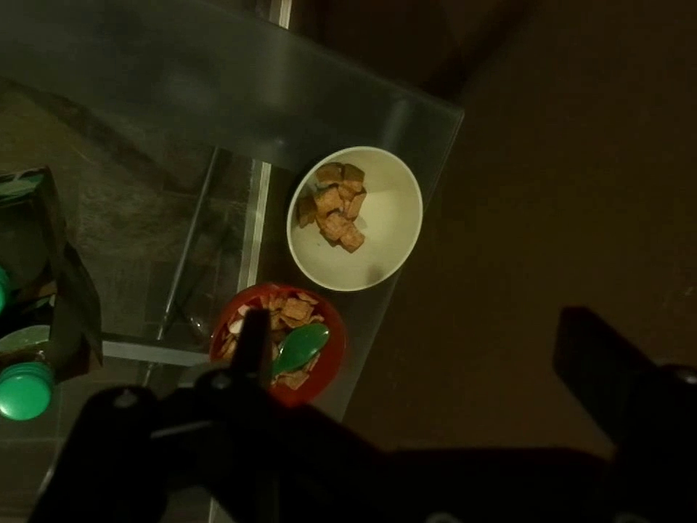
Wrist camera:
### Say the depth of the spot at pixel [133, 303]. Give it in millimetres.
The camera is 1218mm from the spot at pixel [133, 303].

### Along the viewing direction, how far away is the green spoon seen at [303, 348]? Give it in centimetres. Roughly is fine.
I'd say 46cm.

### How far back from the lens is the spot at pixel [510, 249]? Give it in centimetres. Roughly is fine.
Somewhere near 46cm.

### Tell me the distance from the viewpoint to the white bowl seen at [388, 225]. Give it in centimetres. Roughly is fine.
The depth is 45cm.

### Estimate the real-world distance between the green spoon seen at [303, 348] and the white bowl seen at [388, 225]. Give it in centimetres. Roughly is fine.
I get 13cm.

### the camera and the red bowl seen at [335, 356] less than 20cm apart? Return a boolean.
False

